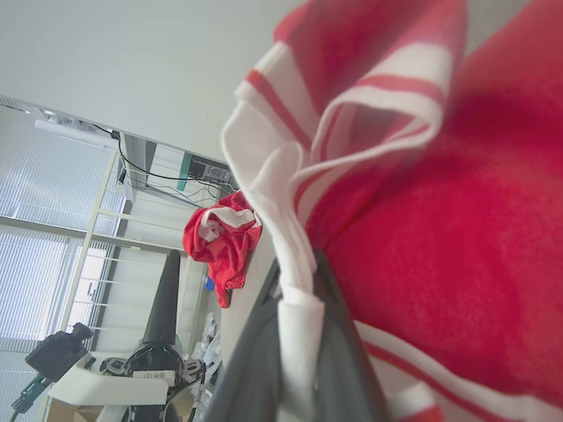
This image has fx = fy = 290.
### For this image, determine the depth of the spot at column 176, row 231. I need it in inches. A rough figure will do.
About 84 inches from the camera.

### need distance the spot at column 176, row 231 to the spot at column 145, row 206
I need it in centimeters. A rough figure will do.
Looks like 27 centimeters.

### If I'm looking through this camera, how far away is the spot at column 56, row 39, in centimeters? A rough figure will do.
Roughly 70 centimeters.

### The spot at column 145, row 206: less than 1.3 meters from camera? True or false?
false

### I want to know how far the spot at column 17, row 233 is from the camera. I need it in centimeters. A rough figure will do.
Around 184 centimeters.

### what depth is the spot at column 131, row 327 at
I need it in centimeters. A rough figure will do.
I'd say 201 centimeters.

